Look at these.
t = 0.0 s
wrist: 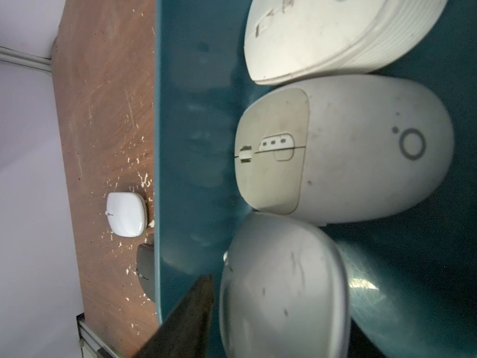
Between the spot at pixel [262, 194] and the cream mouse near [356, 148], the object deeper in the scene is the spot at pixel [262, 194].
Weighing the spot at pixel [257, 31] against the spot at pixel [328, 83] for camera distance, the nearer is the spot at pixel [328, 83].
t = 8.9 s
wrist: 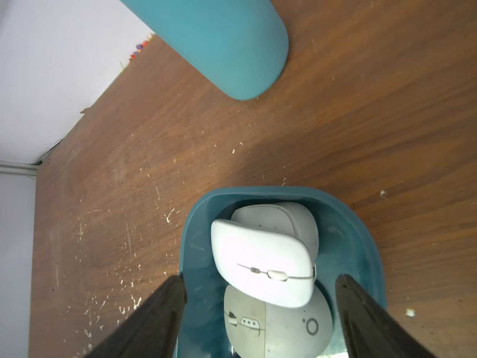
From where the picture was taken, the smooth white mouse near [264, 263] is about 155 millimetres away.
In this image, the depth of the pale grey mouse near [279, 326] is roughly 163 millimetres.
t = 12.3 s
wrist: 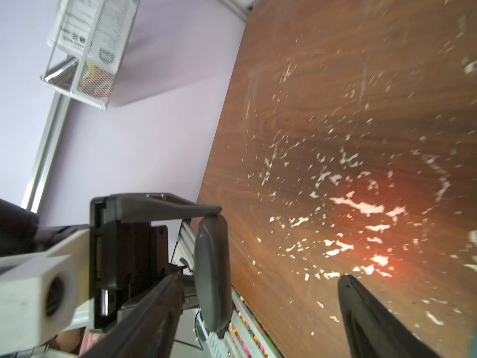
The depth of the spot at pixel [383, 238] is 203 millimetres.
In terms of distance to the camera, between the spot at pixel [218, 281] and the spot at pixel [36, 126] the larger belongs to the spot at pixel [36, 126].
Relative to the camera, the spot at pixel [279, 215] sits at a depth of 341 millimetres.
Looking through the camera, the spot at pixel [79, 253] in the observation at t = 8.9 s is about 467 millimetres away.
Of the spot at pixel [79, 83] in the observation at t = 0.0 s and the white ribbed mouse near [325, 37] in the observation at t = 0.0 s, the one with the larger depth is the spot at pixel [79, 83] in the observation at t = 0.0 s.
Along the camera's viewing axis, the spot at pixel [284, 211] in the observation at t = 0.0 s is 92 millimetres out.
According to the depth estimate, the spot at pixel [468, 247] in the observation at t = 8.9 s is 127 millimetres from the camera.
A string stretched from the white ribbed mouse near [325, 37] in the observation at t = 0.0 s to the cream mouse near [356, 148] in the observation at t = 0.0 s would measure 46 millimetres.
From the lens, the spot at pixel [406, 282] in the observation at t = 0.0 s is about 90 millimetres away.
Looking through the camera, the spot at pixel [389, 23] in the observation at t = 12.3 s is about 242 millimetres away.
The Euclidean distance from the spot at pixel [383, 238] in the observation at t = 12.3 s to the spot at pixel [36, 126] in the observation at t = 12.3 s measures 732 millimetres.
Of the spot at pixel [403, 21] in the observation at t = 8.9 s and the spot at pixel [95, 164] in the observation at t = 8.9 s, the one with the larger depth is the spot at pixel [95, 164] in the observation at t = 8.9 s.
